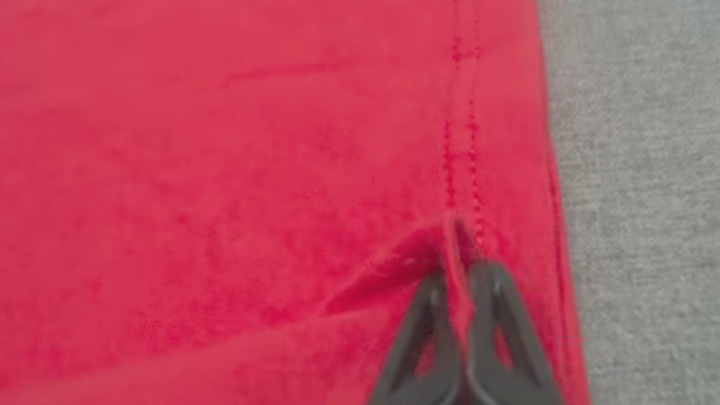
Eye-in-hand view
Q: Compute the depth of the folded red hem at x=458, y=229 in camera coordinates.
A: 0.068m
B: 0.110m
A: B
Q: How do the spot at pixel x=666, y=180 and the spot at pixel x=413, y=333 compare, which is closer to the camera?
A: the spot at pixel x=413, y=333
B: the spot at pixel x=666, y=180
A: A
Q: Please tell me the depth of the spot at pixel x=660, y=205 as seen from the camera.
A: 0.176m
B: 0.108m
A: B
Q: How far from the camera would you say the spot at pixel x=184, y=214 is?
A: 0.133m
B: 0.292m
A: A
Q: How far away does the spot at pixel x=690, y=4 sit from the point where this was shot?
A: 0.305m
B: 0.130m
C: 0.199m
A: B
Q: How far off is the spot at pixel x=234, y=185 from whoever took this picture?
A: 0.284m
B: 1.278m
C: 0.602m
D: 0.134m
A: D
